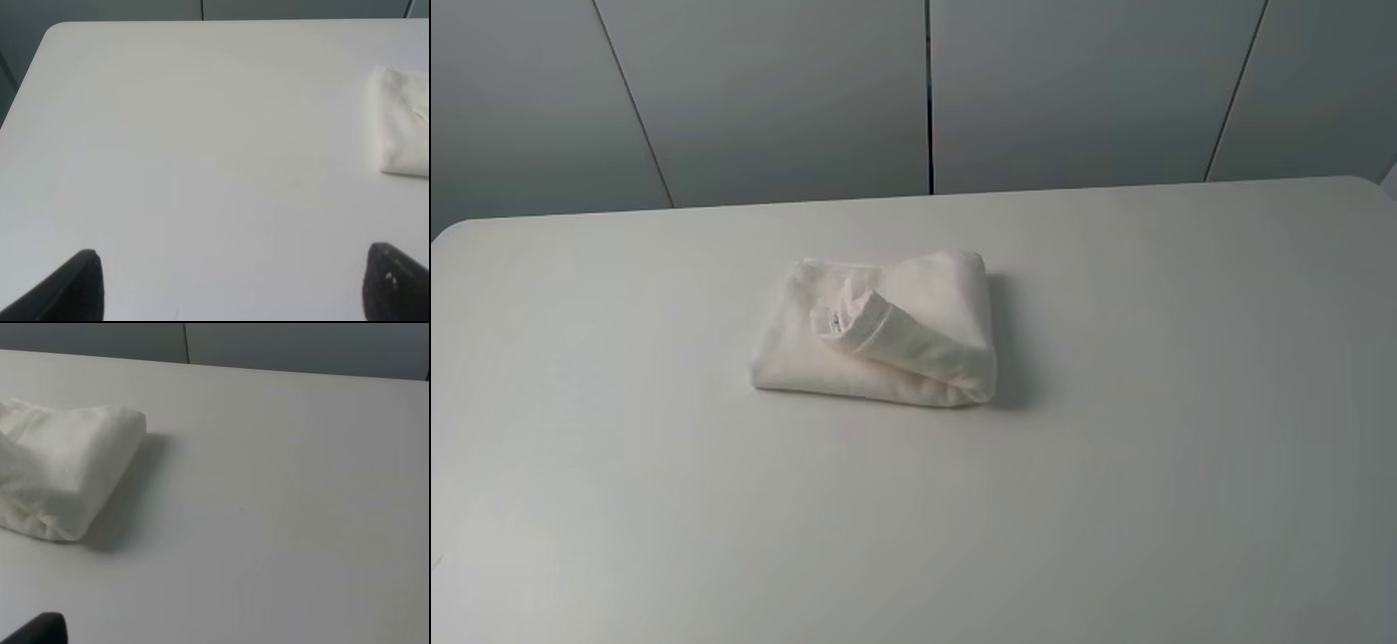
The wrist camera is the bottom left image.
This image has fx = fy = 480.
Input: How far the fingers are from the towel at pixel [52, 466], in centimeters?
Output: 39.6 centimeters
